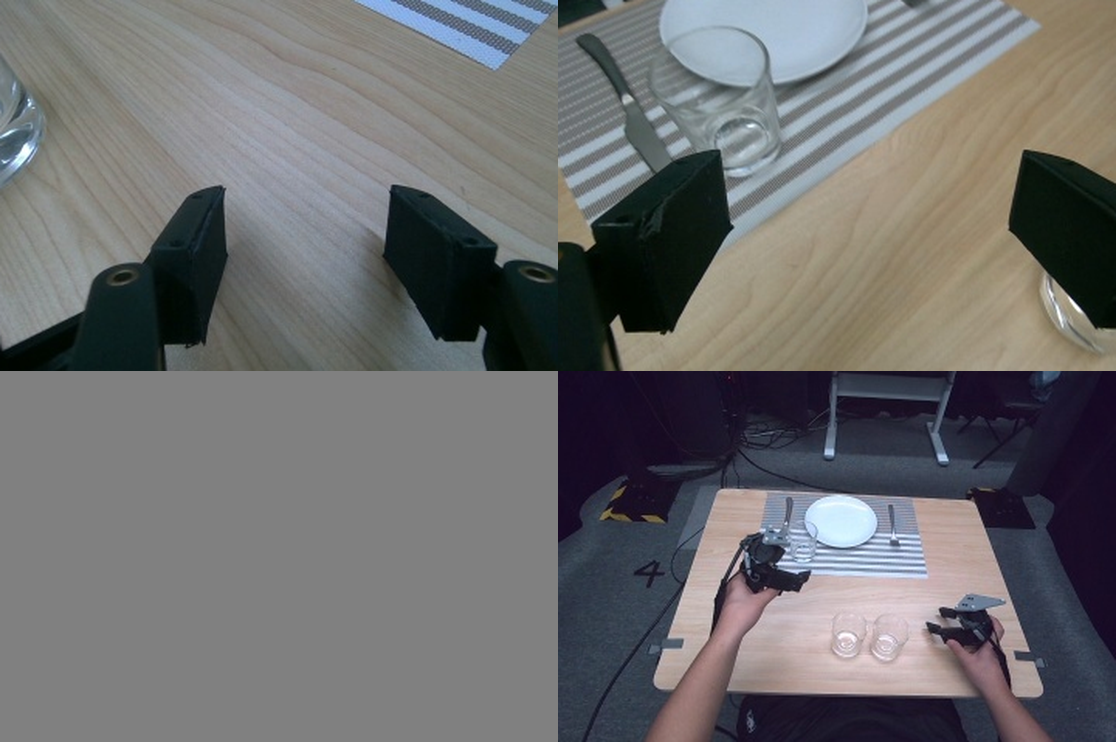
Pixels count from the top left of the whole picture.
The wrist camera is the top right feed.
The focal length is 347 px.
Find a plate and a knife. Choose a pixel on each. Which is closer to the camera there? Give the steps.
Plate: pixel (783, 26), depth ≈ 35.2 cm
Knife: pixel (641, 134), depth ≈ 28.8 cm
Comparison: 28.8 < 35.2
Answer: knife
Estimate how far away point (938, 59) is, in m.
0.339
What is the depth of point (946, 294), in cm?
23.1
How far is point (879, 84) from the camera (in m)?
0.321
